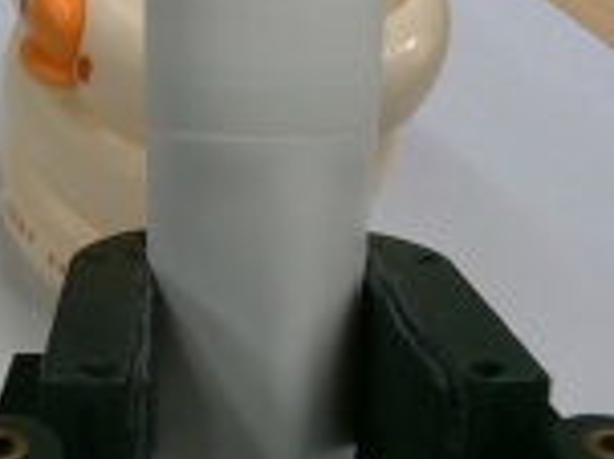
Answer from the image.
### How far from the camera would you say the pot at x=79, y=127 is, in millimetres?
The depth is 190 mm.

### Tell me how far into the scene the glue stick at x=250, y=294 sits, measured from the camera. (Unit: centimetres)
8.7 cm from the camera.

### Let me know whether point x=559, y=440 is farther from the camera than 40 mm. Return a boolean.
true

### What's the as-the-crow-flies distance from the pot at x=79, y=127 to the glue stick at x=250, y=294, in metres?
Roughly 0.115 m.

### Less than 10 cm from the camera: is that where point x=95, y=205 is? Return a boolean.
false

